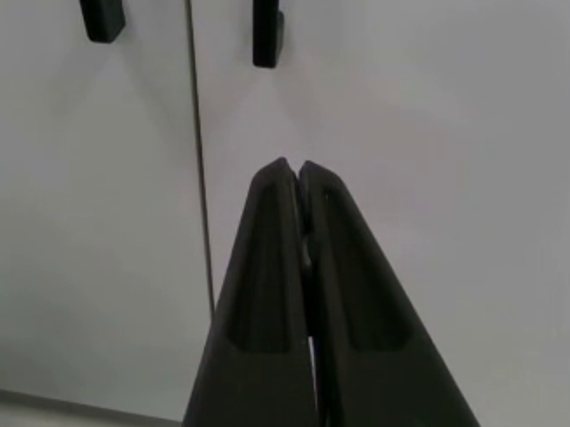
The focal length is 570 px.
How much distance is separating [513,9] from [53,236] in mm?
330

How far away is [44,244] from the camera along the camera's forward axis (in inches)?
16.38

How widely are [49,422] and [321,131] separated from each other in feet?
1.809

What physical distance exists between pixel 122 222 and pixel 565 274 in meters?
0.290

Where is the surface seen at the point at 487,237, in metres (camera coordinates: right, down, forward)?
(0.121, 0.015, 0.347)

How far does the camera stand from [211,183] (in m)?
0.345

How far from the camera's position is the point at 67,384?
0.597m

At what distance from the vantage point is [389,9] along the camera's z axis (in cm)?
25.0

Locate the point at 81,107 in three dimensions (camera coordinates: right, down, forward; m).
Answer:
(-0.117, -0.060, 0.314)

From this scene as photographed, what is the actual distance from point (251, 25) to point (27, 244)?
0.901ft

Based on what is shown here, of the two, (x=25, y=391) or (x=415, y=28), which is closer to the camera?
(x=415, y=28)

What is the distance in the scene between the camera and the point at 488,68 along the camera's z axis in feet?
0.874

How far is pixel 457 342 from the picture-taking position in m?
0.431

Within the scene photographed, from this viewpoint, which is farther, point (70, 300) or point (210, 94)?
point (70, 300)

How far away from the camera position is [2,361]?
0.581 m

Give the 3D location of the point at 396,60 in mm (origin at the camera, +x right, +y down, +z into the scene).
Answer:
(52, -73, 268)

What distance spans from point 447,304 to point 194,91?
0.753 feet

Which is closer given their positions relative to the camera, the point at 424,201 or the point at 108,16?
the point at 108,16

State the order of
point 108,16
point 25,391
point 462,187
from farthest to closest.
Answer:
1. point 25,391
2. point 462,187
3. point 108,16

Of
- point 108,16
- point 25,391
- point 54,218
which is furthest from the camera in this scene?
point 25,391

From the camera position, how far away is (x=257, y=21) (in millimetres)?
240

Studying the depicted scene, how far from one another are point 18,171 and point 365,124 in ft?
0.742

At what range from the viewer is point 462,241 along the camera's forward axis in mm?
352
